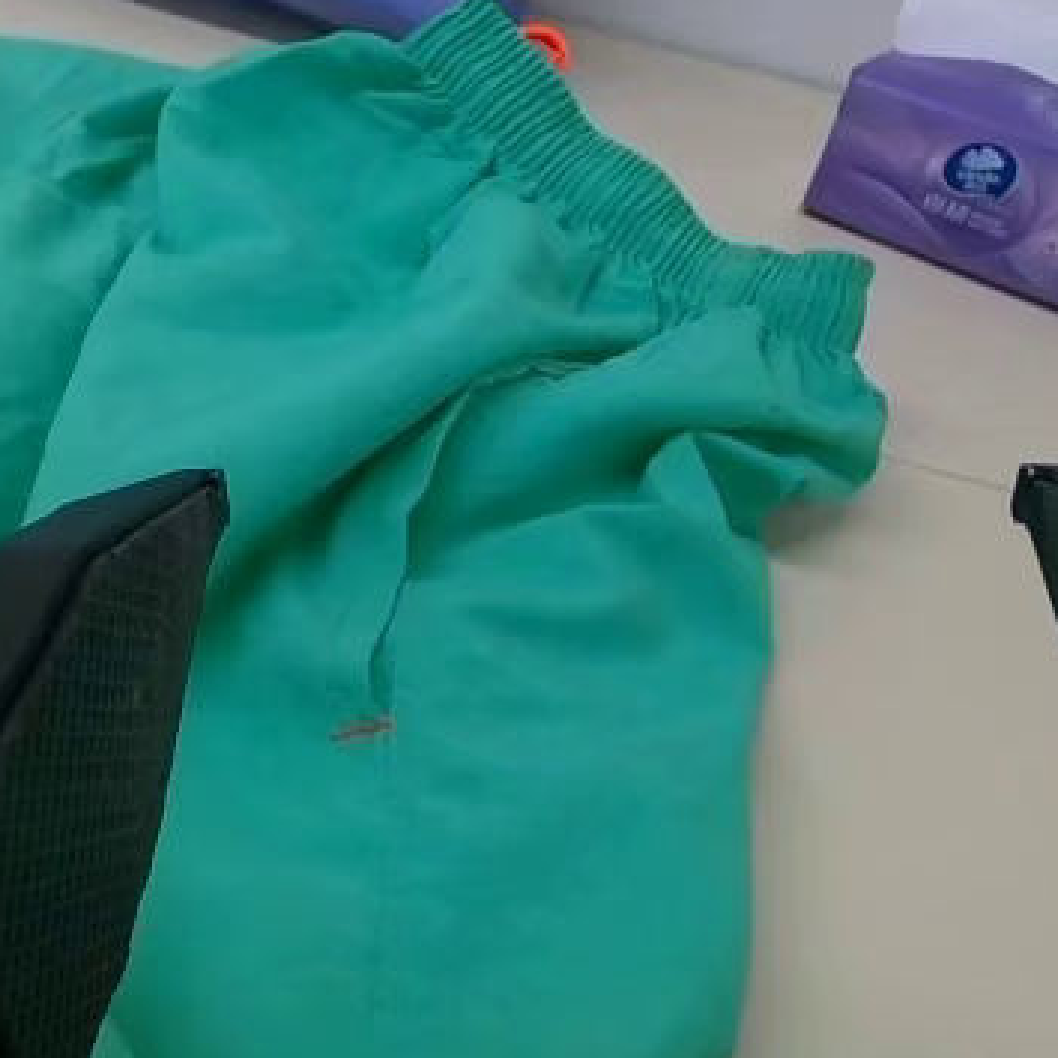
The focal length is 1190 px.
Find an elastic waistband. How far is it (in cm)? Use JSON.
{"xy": [473, 52], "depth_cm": 34.8}
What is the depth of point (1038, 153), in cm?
46.0
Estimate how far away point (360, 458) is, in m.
0.239
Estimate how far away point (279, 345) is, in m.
0.264
